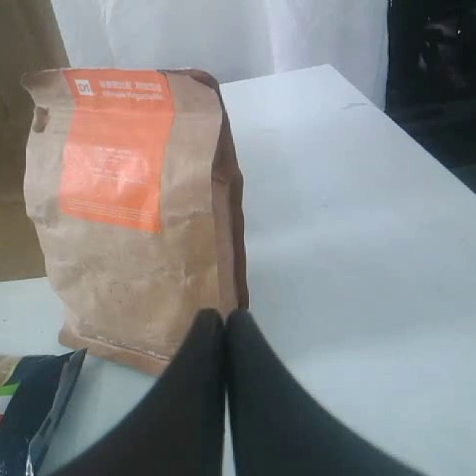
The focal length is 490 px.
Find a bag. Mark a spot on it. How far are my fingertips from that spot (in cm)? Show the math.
Where the fingertips would meet: at (221, 354), depth ≈ 12.0 cm
Bag: at (134, 183), depth ≈ 26.6 cm
Forward = object depth − fingertip depth = 26.6 − 12.0 = 14.6 cm
Right of the fingertips ≈ -4.6 cm
Down from the fingertips ≈ -5.2 cm
Total distance = √(forward² + right² + down²) = √(14.6² + (-4.6)² + (-5.2)²) = 16.2 cm
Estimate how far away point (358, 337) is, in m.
0.321
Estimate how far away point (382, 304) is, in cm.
34.1
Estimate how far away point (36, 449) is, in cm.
28.4
